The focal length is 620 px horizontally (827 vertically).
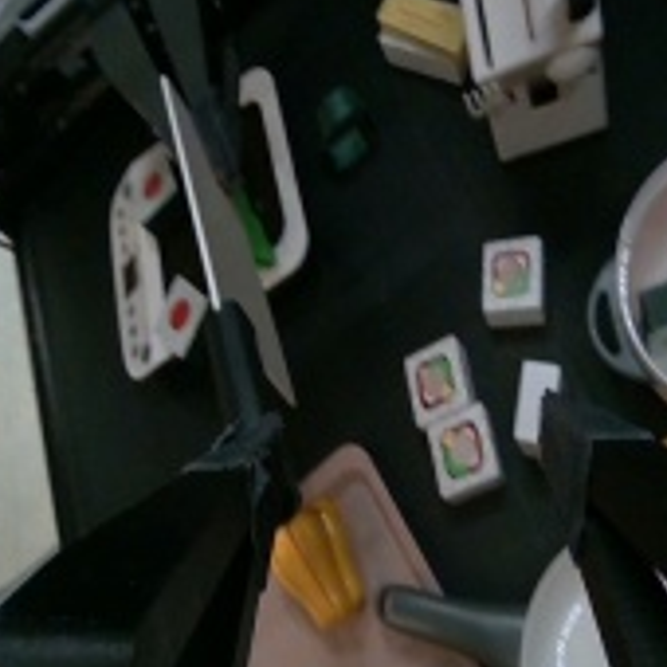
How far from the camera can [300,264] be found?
0.388 meters

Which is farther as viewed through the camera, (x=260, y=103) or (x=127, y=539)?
(x=260, y=103)

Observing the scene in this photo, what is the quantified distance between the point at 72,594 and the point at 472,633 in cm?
25.6

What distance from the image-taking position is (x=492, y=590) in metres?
0.313

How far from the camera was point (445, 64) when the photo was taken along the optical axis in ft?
1.294

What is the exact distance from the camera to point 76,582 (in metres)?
0.083

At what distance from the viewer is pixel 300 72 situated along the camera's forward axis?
0.478m

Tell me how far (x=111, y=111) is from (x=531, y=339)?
1.370 feet

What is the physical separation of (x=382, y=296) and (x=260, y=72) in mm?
159

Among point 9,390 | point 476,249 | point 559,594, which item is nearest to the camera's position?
point 559,594

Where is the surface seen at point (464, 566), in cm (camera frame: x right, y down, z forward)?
(7.0, 9.3, 32.1)

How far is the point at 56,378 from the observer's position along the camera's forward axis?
1.637 feet

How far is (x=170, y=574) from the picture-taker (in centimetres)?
8.4

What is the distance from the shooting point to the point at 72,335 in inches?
19.97

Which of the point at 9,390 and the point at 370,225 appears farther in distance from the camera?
the point at 9,390

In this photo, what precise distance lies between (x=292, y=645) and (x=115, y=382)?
21.0 centimetres

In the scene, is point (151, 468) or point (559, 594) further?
point (151, 468)

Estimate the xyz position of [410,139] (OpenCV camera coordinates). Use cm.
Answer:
(5.2, -9.7, 41.4)

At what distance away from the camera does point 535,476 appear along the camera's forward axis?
0.318m

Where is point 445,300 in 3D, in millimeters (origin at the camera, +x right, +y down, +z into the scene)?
(68, -15, 368)

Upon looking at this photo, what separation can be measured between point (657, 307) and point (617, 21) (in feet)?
0.518

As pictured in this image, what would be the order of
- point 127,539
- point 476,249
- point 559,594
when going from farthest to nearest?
1. point 476,249
2. point 559,594
3. point 127,539

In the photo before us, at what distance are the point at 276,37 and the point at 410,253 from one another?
0.203 meters
